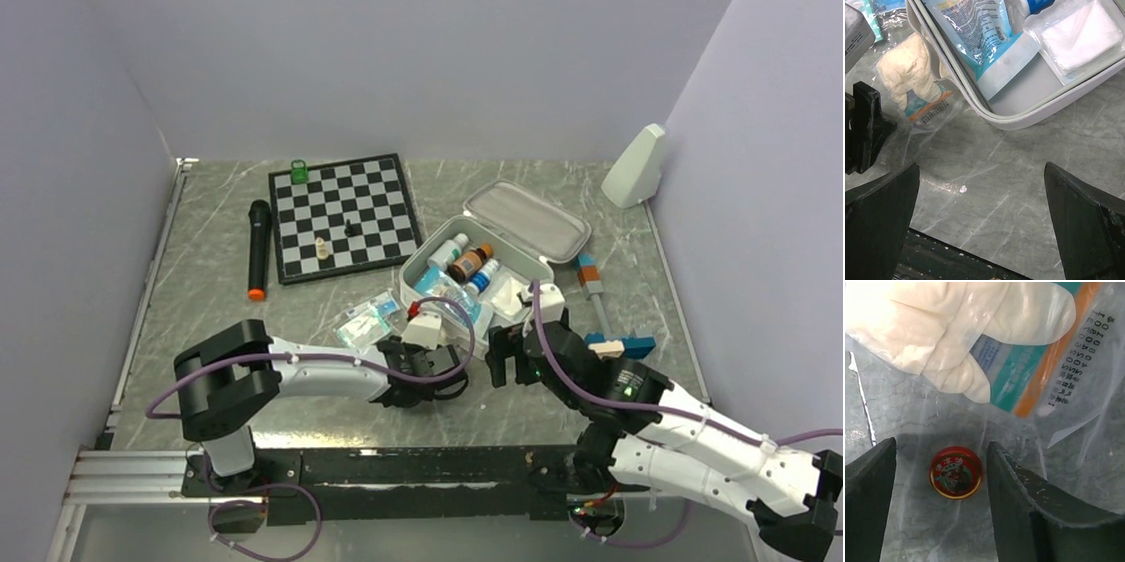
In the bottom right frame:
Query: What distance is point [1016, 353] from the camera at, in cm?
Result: Point [1016, 353] sits about 14 cm away.
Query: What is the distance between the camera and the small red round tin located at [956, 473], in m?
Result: Somewhere near 0.15 m.
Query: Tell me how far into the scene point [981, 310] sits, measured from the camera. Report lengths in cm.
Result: Point [981, 310] sits about 13 cm away.
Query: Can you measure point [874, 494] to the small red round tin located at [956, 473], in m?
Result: Best guess: 0.05 m.
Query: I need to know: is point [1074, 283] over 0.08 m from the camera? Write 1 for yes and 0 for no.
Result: 1
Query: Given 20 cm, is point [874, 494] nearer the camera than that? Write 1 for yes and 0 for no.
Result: 1
